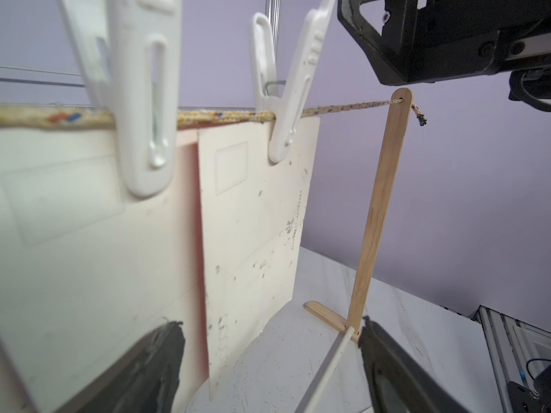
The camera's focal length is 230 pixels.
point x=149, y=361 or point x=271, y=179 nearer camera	point x=149, y=361
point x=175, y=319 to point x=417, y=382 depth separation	26 millimetres
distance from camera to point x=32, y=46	312 millimetres
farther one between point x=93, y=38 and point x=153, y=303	point x=153, y=303
